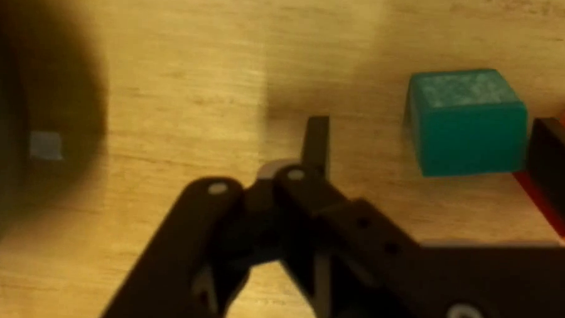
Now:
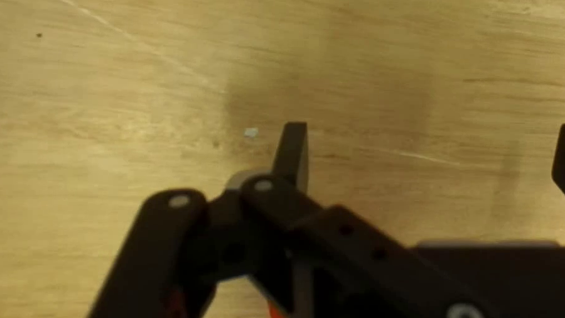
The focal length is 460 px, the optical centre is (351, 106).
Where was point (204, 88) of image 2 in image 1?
out of view
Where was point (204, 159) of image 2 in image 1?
[472, 14]
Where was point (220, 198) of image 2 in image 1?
on the gripper
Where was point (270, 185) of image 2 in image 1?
on the gripper
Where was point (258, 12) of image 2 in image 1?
out of view
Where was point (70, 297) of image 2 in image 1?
hidden
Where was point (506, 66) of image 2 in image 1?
out of view
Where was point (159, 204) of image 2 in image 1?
on the gripper
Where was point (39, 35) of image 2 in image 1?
out of view
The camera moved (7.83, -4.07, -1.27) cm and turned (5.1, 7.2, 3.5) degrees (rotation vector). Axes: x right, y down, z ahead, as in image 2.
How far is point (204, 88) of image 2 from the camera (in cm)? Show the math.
In image 1: out of view, so can't triangulate
Depth by eye ≈ 17.3 cm
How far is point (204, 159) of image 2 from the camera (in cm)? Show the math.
In image 1: (472, 14)
Lens distortion: small
Corrected for the turn = (472, 14) rotated by (-5.1, -7.2, -3.5) degrees = (406, 52)
Parallax in x = 406 − 204 = 202 px
Pixels from centre = 406 − 351 = 55 px
Depth = (focal length × move right − pixels from centre × move ahead) / parallax = (460 × 7.83 − 55 × (-1.27)) / 202 = (3601.8 − (-69.85)) / 202 = 3671.65 / 202 = 18.2 cm
